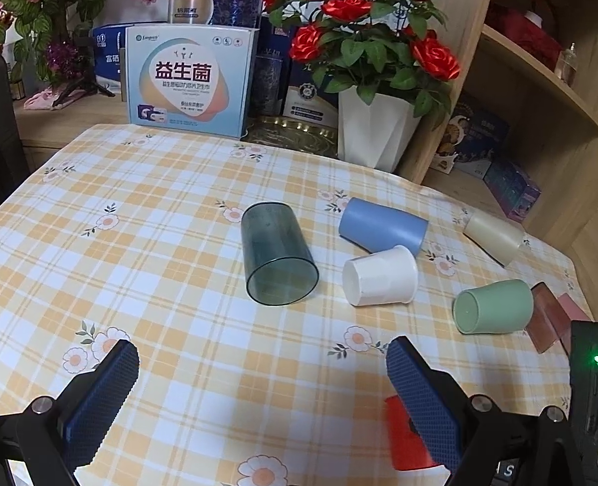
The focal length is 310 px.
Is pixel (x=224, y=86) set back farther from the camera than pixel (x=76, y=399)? yes
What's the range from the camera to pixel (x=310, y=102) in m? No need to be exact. ~0.73 meters
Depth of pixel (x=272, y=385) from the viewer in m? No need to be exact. ~0.25 meters
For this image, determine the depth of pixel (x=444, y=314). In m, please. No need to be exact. ~0.35 meters
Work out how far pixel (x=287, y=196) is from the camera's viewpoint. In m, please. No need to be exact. ~0.45 meters
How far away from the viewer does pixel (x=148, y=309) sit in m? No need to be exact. ~0.27 meters
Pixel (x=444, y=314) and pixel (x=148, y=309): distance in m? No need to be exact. ~0.34 meters
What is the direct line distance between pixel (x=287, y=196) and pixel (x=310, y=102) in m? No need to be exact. ~0.40 meters
